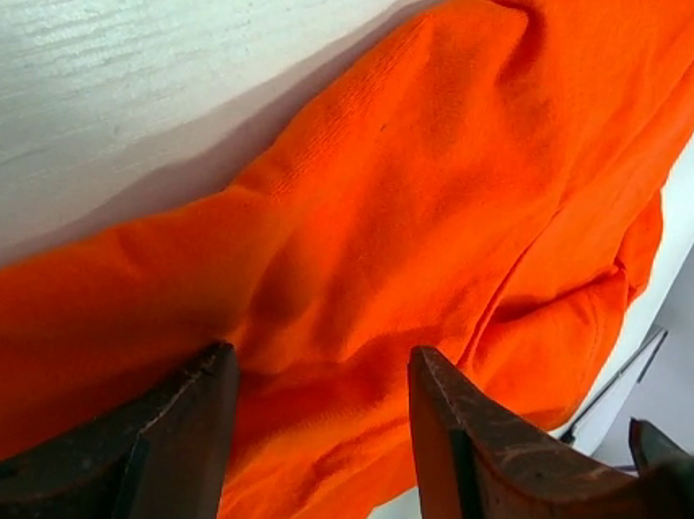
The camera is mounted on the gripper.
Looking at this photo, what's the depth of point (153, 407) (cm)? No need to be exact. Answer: About 10 cm.
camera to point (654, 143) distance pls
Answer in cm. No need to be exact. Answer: About 23 cm.
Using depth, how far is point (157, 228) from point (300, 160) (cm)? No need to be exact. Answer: About 3 cm.
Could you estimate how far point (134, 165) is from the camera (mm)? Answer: About 107 mm.
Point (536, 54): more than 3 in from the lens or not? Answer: Yes.
